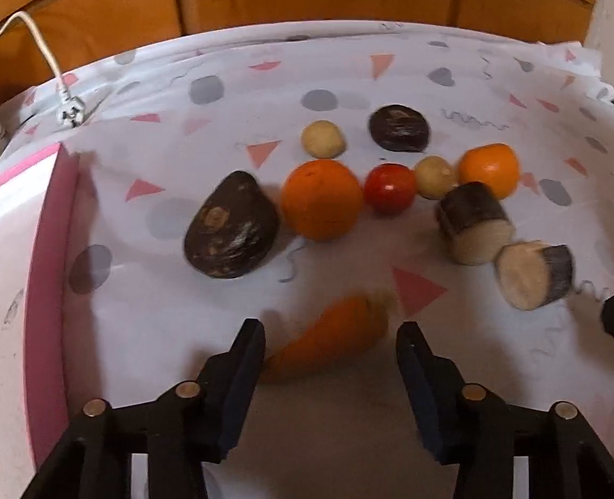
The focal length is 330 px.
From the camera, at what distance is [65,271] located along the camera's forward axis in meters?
0.142

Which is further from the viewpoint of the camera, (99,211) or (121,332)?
(99,211)

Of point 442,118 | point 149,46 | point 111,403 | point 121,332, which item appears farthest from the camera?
point 149,46

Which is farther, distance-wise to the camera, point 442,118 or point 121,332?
point 442,118

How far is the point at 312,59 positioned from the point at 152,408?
0.933ft

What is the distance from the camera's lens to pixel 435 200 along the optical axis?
179mm

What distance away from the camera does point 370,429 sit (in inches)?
4.04

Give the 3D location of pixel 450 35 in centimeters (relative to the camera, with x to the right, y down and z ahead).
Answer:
(20.5, -31.2, 36.6)

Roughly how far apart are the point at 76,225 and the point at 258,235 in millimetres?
126

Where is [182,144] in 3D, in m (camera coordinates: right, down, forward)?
(-0.090, -0.075, 0.214)

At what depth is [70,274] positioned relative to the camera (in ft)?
0.463

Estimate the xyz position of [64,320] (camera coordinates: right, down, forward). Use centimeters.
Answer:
(-12.0, 3.5, 12.5)

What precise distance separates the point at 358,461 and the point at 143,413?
72mm

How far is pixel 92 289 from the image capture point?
5.38 inches

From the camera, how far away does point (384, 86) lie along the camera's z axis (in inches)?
10.59

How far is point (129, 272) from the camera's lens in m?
0.144

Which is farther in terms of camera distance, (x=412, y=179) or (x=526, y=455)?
(x=412, y=179)

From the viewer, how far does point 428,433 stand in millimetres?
71

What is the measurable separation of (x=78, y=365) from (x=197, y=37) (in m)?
0.366

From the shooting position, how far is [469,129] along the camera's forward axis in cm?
23.4

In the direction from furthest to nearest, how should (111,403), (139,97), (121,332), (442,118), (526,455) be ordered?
(139,97)
(442,118)
(121,332)
(111,403)
(526,455)

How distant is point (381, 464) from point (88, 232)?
0.186m

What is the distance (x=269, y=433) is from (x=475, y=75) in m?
0.370
